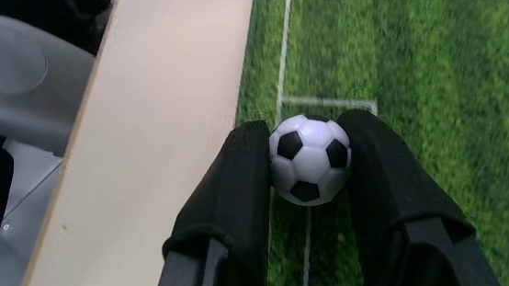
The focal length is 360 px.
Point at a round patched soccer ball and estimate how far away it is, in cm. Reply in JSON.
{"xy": [310, 158], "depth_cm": 8.1}
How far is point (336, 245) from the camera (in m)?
0.094
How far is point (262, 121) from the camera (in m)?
0.091
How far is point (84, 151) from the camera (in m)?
0.108
